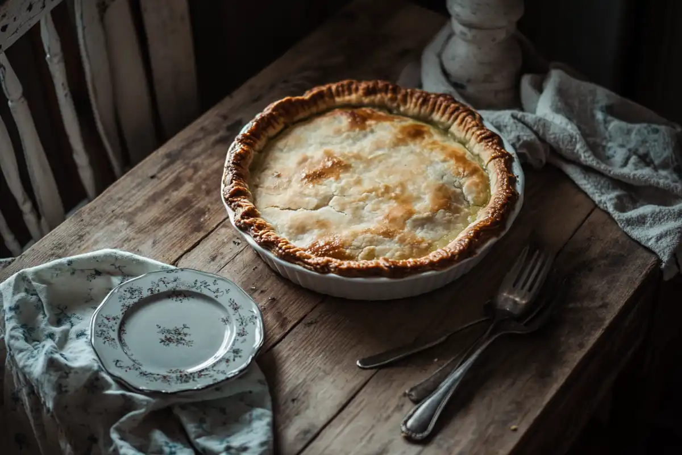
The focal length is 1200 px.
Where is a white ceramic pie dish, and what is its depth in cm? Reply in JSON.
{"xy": [386, 283], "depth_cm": 105.8}
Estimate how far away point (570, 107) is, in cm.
125.9
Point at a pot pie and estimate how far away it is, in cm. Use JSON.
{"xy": [369, 181], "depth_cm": 114.6}
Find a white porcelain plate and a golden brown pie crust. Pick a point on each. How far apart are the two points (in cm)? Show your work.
White porcelain plate: pixel (176, 330), depth ≈ 104.9 cm
Golden brown pie crust: pixel (396, 105), depth ≈ 122.7 cm
Difference in the image plane ≈ 29.4 cm
Depth difference = 122.7 - 104.9 = 17.8 cm
Total distance = √(difference in the image plane² + depth difference²) = √(29.4² + 17.8²) = 34.4 cm
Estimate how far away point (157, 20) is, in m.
1.317
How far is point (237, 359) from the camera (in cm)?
102.5
